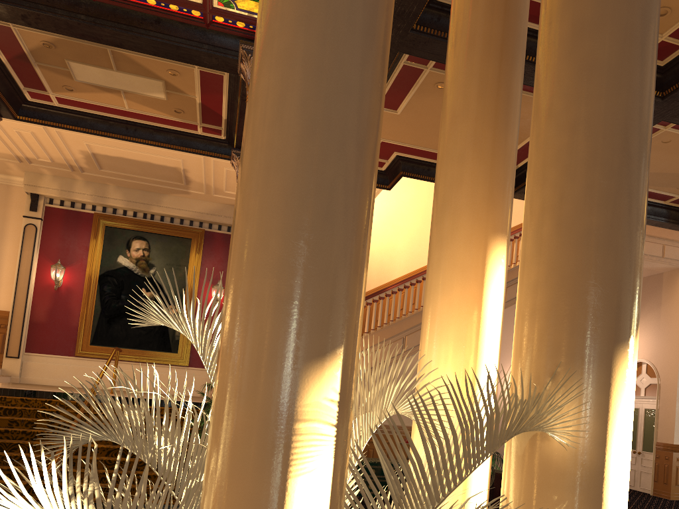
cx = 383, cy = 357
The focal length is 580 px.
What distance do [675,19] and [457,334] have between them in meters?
5.95

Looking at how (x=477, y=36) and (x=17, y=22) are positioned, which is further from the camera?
(x=17, y=22)

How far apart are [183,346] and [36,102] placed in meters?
6.24

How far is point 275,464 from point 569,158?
3.71 ft

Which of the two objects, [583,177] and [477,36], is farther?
[477,36]

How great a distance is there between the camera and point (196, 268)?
47.0 ft

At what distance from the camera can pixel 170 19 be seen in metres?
6.83

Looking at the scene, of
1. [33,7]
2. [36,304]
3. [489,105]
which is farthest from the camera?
[36,304]

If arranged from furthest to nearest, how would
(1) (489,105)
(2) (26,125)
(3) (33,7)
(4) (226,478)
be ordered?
1. (2) (26,125)
2. (3) (33,7)
3. (1) (489,105)
4. (4) (226,478)

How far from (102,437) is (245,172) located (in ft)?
3.04

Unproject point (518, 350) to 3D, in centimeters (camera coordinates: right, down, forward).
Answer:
(39, -2, 167)

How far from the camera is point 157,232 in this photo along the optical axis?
46.4 feet

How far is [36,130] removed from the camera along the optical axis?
35.3ft

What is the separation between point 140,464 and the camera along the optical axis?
872cm

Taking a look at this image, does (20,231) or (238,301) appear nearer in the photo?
(238,301)

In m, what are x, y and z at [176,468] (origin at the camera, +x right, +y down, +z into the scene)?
(-0.62, 0.33, 1.74)

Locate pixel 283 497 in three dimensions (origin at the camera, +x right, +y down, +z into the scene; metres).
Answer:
(-0.22, 0.31, 1.28)

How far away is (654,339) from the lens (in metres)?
15.0

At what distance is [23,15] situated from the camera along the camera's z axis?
6593 millimetres

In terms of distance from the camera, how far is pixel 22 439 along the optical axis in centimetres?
880

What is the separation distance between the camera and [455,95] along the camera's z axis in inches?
97.1

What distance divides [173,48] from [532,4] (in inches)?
167

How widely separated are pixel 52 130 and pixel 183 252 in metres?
4.12
